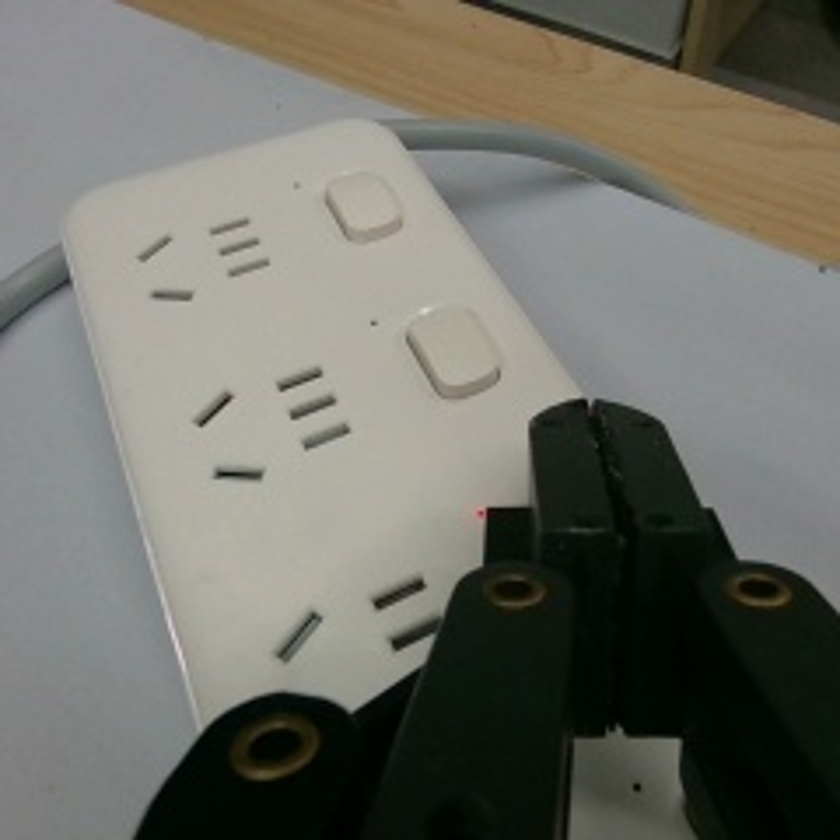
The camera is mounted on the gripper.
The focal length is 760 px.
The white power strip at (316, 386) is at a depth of 5in.
